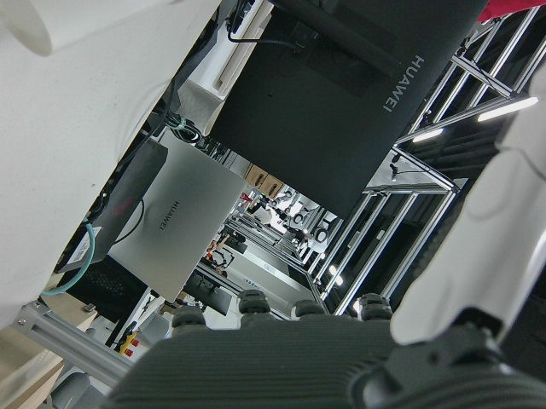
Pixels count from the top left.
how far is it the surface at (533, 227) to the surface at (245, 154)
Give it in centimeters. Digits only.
73.0
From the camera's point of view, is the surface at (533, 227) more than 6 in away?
No.
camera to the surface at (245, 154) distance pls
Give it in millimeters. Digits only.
792
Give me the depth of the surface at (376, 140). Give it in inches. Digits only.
29.6
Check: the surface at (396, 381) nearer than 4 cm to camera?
No.
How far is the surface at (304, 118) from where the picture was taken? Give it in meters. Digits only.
0.760
